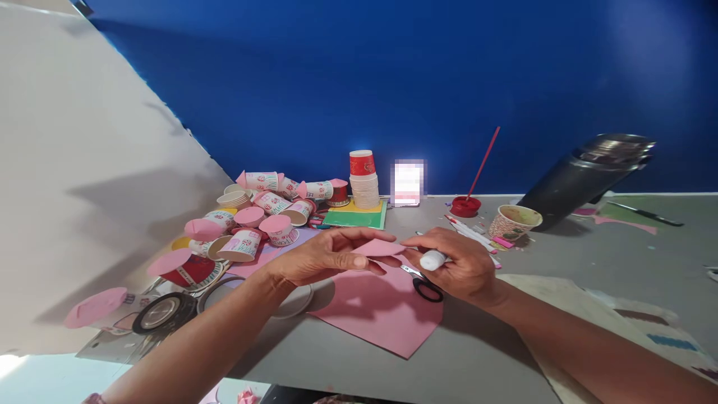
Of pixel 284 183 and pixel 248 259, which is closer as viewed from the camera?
pixel 248 259

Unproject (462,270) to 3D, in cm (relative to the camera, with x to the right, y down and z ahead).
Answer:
(11.0, 8.8, 17.9)

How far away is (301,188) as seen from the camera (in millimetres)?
464

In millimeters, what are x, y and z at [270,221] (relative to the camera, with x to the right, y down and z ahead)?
(-184, 51, 398)

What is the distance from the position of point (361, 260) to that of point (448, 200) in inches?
17.37

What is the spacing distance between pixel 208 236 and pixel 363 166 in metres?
0.378

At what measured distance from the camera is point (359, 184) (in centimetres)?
46.4

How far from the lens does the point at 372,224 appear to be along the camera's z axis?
0.503m

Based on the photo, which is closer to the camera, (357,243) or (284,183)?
(357,243)

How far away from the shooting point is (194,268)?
0.320 metres

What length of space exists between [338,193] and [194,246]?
0.357 metres

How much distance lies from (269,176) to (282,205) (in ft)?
0.323

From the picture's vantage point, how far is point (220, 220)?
1.249 feet

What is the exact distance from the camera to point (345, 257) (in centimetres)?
18.6

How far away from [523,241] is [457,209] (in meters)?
0.150

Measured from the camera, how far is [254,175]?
42.7cm

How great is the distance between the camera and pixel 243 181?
0.413 m

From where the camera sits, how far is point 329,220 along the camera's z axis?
479mm

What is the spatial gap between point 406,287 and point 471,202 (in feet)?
1.070

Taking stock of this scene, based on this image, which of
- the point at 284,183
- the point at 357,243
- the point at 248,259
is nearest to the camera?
the point at 357,243

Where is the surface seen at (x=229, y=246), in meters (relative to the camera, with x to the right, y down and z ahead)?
(-0.241, 0.111, 0.349)

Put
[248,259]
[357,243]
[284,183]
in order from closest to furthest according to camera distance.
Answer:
[357,243]
[248,259]
[284,183]
